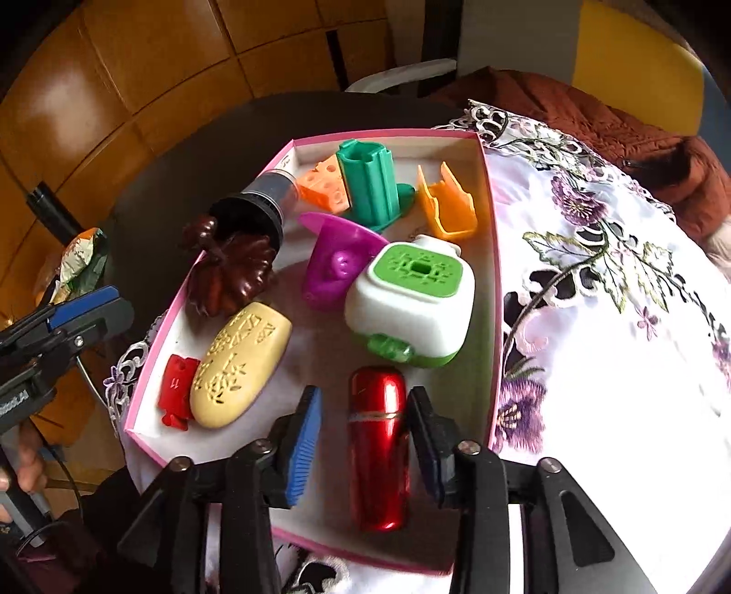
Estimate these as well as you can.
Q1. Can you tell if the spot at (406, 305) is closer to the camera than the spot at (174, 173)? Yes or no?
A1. yes

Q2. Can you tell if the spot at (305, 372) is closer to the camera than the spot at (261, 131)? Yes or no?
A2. yes

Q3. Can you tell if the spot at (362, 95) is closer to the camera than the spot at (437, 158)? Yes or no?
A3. no

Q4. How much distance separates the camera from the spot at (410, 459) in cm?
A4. 11

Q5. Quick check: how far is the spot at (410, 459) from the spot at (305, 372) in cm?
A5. 7

